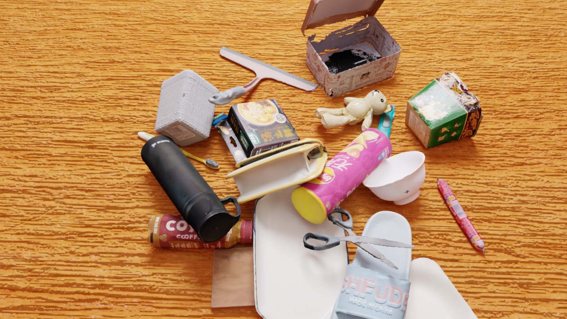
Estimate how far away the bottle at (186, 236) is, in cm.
69.9
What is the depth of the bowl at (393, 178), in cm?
73.6
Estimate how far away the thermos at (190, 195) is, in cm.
70.7
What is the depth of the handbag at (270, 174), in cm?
73.1
